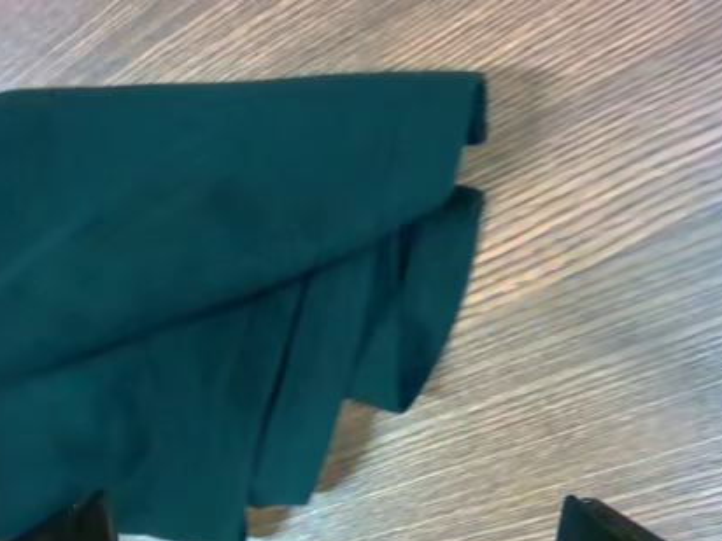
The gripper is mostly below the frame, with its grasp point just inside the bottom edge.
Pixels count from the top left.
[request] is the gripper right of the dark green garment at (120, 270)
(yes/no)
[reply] yes
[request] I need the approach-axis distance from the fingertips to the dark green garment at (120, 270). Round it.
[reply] 5in
